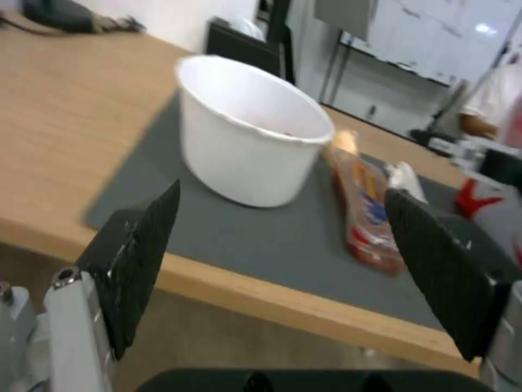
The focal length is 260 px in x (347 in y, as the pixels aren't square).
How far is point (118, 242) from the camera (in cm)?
8.2
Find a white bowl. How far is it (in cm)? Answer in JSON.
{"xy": [254, 132], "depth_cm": 28.8}
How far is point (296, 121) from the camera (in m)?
0.45
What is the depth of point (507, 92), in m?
1.81
